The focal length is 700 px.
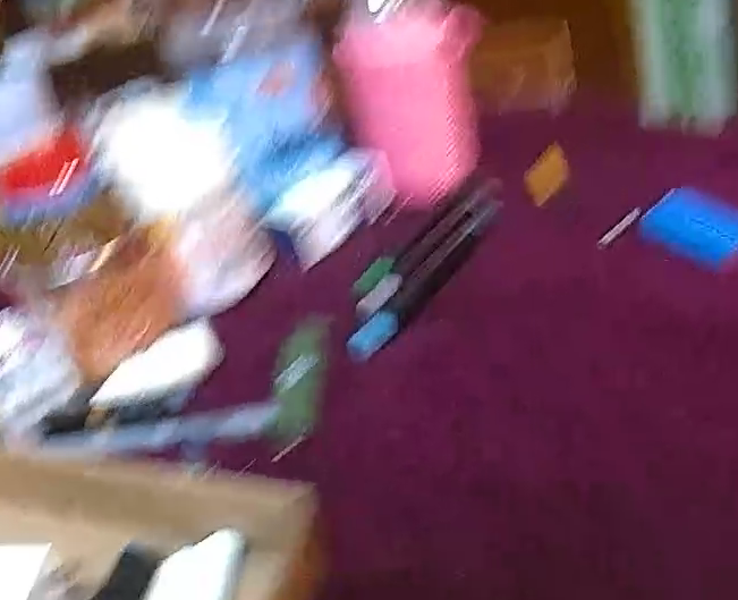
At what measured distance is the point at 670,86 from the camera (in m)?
1.265

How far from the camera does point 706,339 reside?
35.3 cm

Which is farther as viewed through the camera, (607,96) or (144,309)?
(607,96)

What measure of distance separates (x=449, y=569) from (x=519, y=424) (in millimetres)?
87

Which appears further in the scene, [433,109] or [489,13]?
[489,13]

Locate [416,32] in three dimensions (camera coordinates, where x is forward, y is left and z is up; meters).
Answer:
(0.468, -0.043, 0.188)

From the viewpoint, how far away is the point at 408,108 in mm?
494

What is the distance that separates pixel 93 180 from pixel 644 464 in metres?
0.300

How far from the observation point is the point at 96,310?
35.8 cm

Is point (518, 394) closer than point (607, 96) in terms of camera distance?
Yes

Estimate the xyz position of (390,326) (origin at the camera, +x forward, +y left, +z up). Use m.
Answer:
(0.384, -0.012, -0.014)

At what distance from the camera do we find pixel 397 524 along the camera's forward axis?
0.273m

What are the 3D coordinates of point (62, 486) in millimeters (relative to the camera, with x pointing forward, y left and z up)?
(282, 136, -82)

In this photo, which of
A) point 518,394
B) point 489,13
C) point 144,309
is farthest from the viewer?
point 489,13

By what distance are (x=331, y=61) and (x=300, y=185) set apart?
0.111m

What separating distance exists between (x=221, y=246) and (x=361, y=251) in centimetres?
9.7

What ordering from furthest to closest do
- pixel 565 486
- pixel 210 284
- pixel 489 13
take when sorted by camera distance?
pixel 489 13 > pixel 210 284 > pixel 565 486

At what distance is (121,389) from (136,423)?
2.9cm

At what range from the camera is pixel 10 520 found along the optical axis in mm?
293

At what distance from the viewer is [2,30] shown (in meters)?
1.294

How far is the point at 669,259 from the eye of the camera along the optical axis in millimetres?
423

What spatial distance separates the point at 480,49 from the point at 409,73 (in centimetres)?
75.5

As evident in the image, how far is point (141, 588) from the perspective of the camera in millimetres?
242
